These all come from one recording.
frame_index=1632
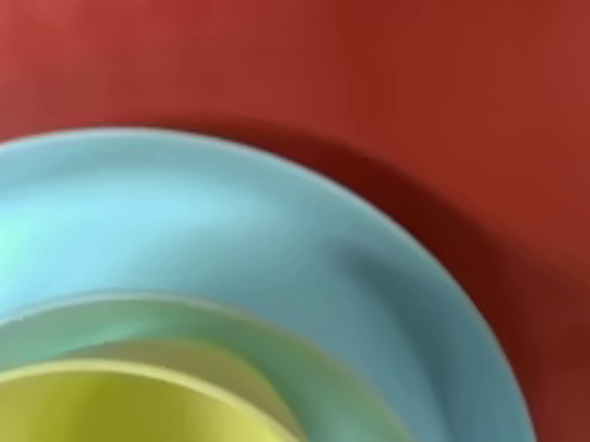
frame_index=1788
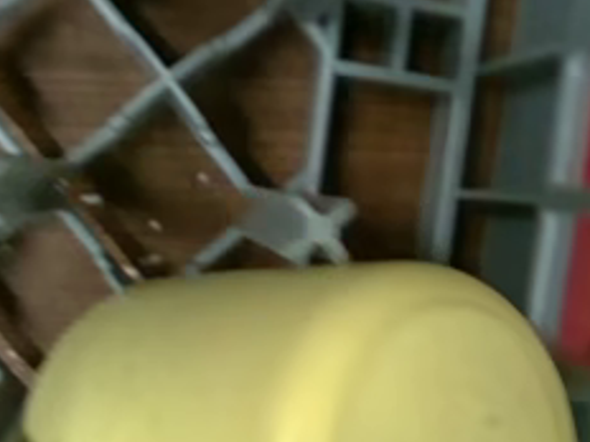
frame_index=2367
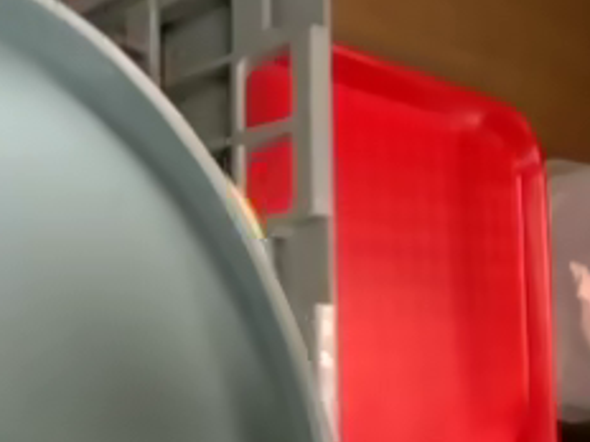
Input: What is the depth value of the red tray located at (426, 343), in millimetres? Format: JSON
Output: {"answer_mm": 467}
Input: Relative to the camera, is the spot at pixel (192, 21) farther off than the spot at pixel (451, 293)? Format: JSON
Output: {"answer": false}
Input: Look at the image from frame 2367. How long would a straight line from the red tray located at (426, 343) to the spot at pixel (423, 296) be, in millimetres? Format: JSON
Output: {"answer_mm": 28}
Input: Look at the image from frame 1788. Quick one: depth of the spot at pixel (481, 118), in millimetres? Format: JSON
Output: {"answer_mm": 222}
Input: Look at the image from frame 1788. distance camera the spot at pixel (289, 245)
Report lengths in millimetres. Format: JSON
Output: {"answer_mm": 132}
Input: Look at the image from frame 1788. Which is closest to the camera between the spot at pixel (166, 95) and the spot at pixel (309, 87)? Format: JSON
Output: {"answer": "spot at pixel (166, 95)"}
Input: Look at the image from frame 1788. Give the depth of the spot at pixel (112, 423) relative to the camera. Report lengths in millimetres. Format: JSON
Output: {"answer_mm": 134}
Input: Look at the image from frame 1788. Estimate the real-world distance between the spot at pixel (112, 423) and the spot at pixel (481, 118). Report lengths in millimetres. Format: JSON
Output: {"answer_mm": 134}
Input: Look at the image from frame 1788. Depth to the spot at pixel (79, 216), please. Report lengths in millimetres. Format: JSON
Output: {"answer_mm": 198}
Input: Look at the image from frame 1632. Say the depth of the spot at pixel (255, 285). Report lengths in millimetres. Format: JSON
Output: {"answer_mm": 196}
